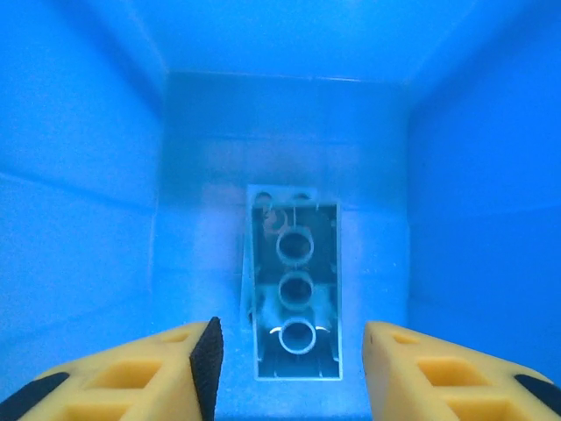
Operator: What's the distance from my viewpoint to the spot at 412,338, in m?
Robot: 0.077 m.
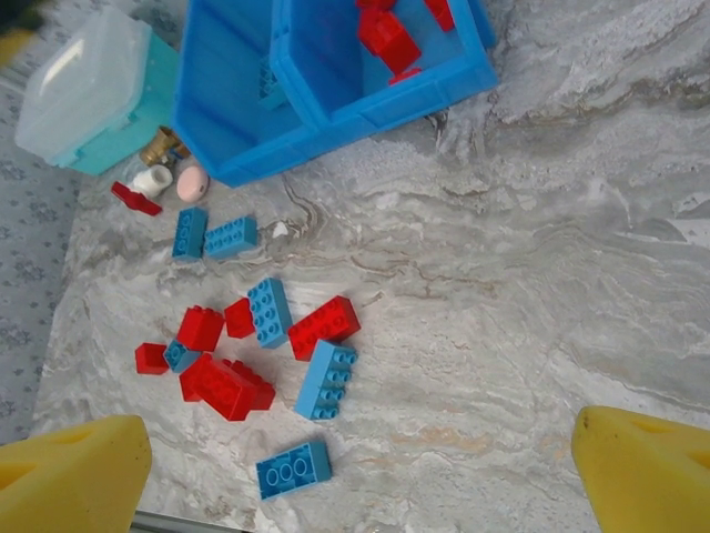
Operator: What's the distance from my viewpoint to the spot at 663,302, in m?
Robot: 0.262 m.
